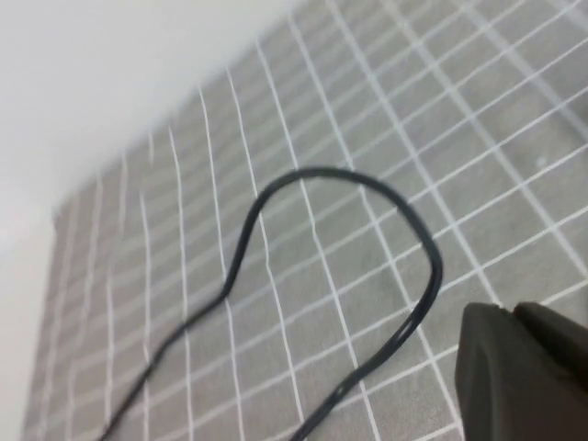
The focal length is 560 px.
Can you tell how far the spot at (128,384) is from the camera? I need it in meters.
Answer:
0.505 meters
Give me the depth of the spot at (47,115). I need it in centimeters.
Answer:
70.3 centimeters
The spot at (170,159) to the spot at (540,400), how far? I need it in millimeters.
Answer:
641 millimeters
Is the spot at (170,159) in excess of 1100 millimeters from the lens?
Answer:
No
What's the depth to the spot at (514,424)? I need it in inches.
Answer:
2.9 inches
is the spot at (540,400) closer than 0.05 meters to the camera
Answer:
No
